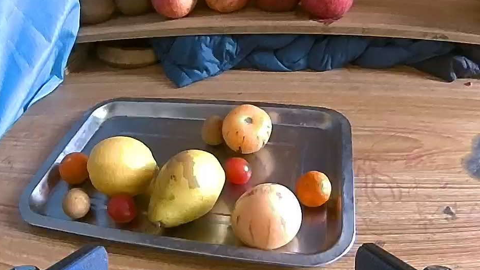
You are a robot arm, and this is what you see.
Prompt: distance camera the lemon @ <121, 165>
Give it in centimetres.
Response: around 31.9 centimetres

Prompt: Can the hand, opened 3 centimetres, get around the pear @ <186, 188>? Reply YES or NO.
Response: NO

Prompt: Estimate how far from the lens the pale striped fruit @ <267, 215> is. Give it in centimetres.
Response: around 26.8 centimetres

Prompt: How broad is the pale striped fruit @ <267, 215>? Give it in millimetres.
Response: around 52 millimetres

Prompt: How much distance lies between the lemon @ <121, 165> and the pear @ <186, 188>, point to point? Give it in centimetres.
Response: around 6.9 centimetres

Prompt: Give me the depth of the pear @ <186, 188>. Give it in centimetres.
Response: around 29.0 centimetres

